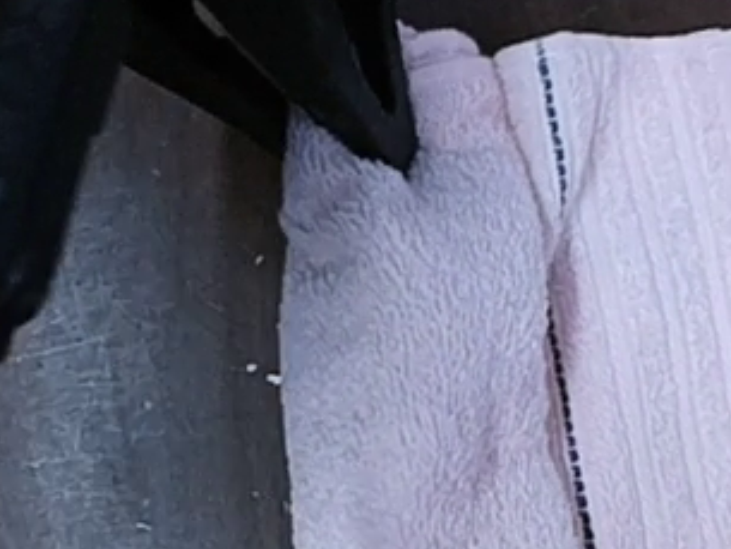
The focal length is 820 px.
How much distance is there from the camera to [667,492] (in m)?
0.170

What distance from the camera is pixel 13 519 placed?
198 mm

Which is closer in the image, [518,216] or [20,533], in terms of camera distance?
[518,216]

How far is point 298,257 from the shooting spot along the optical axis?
170mm

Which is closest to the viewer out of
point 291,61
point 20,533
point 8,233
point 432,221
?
point 8,233

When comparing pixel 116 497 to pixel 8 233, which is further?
pixel 116 497

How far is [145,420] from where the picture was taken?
0.204 meters

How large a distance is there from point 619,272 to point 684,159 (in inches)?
1.43

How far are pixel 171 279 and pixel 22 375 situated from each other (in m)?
0.050

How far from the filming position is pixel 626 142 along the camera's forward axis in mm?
194

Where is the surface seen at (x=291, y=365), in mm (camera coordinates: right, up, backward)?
(-15, -19, -166)

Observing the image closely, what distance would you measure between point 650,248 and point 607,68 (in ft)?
0.157

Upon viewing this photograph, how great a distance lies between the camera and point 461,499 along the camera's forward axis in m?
0.151

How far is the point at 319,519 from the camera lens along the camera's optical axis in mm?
154

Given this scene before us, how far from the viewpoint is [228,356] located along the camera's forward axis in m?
0.208

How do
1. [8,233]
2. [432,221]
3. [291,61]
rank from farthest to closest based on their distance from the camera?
[432,221] → [291,61] → [8,233]

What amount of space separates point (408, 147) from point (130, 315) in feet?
0.293

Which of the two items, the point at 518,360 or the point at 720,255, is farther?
the point at 720,255

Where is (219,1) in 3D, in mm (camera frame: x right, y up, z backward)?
(-25, 46, -131)

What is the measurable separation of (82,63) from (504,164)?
0.355 feet

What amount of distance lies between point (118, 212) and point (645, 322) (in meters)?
0.143

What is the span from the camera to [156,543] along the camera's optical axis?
7.68 inches

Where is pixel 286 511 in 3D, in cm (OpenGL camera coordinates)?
(-2.0, -5.9, -19.6)
